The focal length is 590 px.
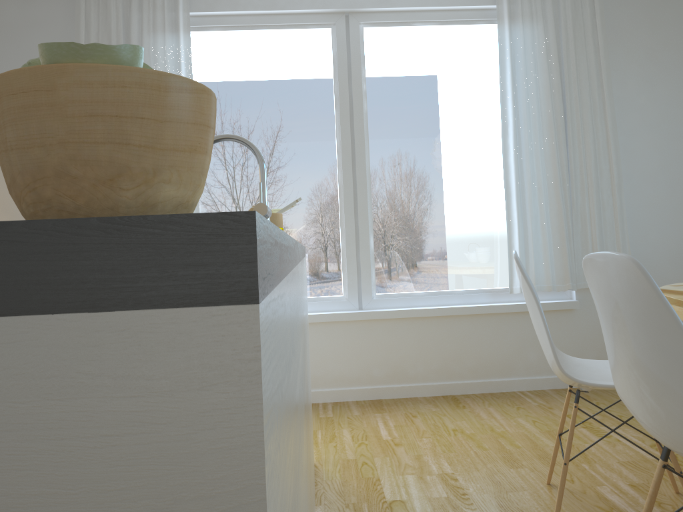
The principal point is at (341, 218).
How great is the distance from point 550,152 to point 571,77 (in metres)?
0.51

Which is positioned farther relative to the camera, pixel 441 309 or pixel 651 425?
pixel 441 309

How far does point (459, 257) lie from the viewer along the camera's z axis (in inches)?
150

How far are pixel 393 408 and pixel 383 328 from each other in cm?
49

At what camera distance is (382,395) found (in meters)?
3.64

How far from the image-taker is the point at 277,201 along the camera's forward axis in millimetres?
3770

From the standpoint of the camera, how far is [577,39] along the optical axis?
3772 mm

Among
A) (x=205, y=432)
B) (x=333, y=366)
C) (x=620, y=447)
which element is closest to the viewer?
(x=205, y=432)

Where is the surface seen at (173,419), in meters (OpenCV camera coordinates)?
(-0.07, 0.08, 0.25)

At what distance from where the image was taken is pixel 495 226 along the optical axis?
151 inches

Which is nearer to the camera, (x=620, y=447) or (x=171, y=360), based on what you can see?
(x=171, y=360)

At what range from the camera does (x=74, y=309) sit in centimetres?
25

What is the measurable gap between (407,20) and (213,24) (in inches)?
49.3

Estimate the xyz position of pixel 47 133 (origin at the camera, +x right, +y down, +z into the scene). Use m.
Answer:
(-0.24, -0.07, 0.48)

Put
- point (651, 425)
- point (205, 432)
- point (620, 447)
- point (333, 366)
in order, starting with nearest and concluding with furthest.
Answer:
point (205, 432) → point (651, 425) → point (620, 447) → point (333, 366)

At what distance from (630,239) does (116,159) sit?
388 centimetres

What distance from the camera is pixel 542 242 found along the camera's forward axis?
3642mm

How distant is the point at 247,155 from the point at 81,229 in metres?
3.58

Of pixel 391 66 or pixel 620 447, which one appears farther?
pixel 391 66

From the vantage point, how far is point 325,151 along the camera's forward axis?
3804 mm

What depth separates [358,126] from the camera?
379 cm

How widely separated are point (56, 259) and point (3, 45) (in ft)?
13.3

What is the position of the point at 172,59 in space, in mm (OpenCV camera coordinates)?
(-1045, -988, 3649)
